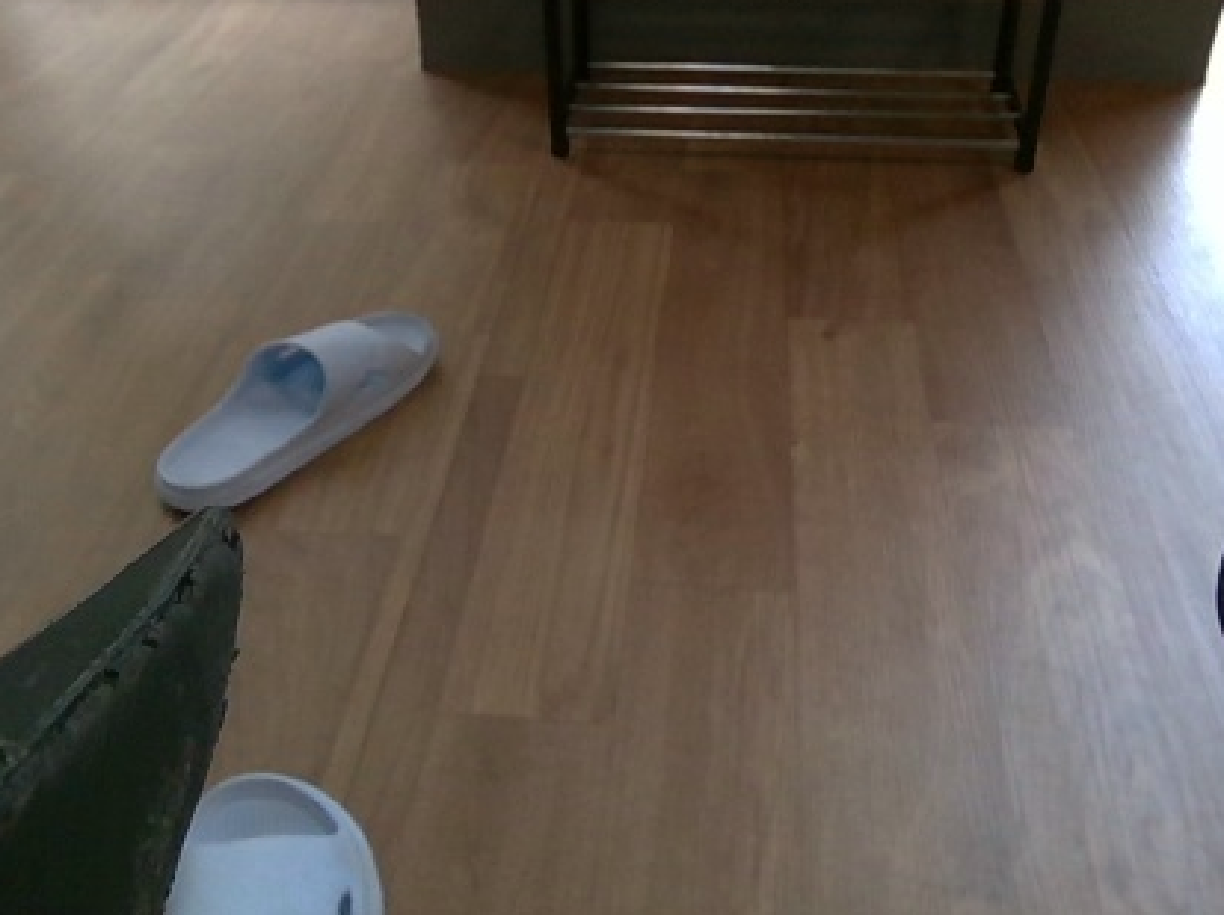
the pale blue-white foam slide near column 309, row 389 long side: 233 mm.
